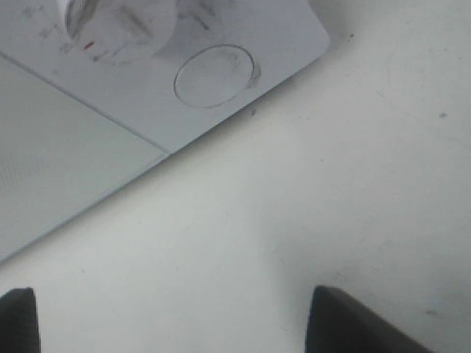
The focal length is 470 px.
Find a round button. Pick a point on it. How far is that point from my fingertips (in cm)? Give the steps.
Where the fingertips would meet: at (171, 323), depth ≈ 12.0 cm
Round button: at (215, 74), depth ≈ 20.5 cm
Ahead = object depth − fingertip depth = 20.5 − 12.0 = 8.5 cm
Right of the fingertips ≈ 1.9 cm
Down from the fingertips ≈ -8.5 cm
Total distance = √(ahead² + right² + down²) = √(8.5² + 1.9² + (-8.5)²) = 12.2 cm
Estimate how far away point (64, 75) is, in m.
0.186
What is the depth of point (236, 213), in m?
0.234
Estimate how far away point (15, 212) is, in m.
0.263
